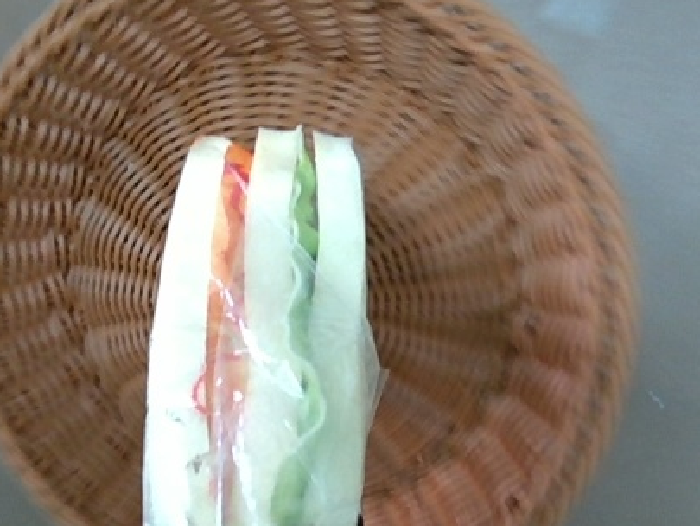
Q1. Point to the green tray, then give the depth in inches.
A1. Can't see any green tray

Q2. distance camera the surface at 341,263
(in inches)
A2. 5.3 inches

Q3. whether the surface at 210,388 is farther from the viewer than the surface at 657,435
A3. No

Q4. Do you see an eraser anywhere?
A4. No

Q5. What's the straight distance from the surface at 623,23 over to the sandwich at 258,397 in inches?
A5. 9.5 inches

